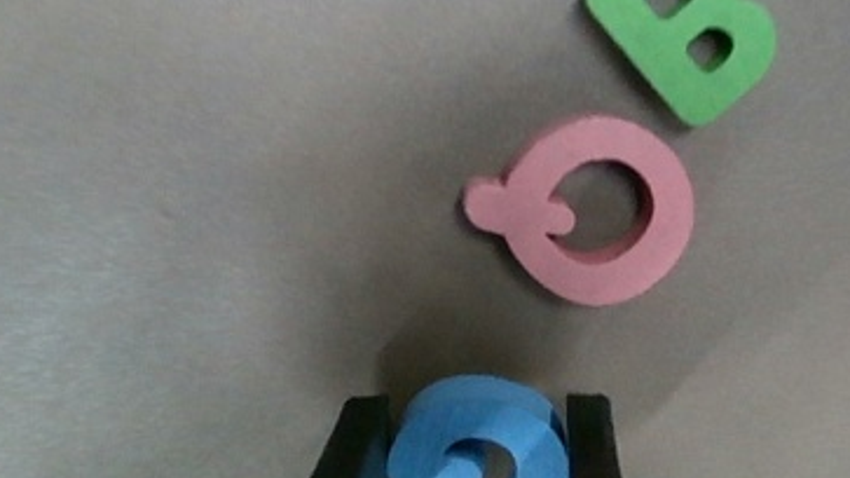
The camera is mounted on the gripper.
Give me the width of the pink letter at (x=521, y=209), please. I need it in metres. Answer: approximately 0.032m
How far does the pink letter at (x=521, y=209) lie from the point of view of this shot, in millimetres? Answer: approximately 152mm
